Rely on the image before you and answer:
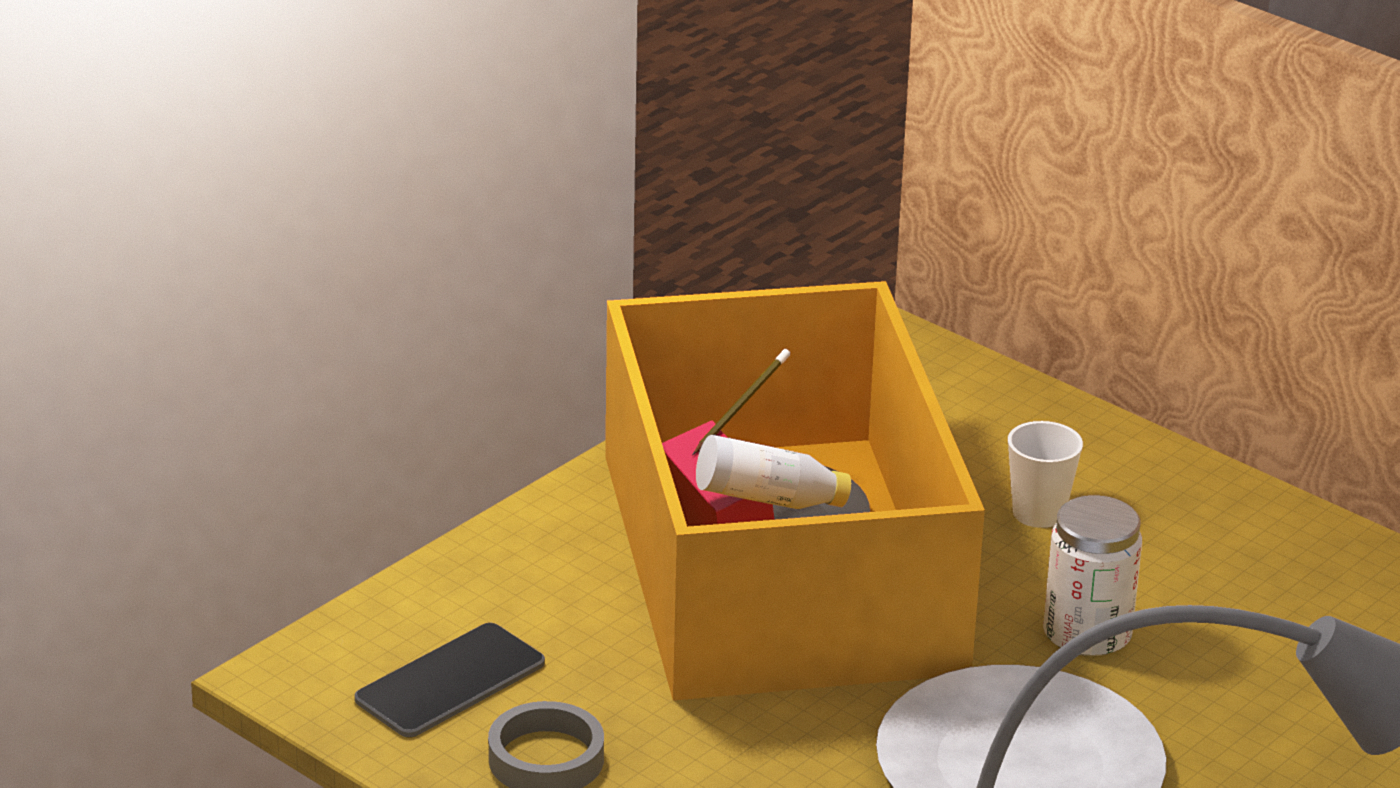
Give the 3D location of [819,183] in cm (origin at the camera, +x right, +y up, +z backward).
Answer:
(18.0, 31.7, -530.4)

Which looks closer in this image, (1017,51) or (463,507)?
(1017,51)

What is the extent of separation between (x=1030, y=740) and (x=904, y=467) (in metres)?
0.339

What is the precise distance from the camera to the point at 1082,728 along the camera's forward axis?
9.694 feet

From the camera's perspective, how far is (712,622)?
294.6cm

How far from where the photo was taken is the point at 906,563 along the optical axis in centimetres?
294.9

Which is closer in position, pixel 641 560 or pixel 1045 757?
pixel 1045 757

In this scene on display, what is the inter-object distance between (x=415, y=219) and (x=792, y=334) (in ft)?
1.505

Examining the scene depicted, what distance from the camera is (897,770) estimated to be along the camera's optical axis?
2888 mm

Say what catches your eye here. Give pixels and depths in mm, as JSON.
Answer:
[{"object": "phone", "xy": [449, 679], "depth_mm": 2987}]

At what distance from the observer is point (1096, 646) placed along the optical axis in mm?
3037

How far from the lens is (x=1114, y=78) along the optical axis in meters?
3.334

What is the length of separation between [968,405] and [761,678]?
50.8 cm

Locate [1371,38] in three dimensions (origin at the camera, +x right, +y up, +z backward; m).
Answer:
(0.992, 0.525, -5.207)

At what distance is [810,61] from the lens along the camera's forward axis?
5647 mm

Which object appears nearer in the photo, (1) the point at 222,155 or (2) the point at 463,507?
(1) the point at 222,155

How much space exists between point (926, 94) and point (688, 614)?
781 mm

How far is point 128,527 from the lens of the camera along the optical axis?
3342mm
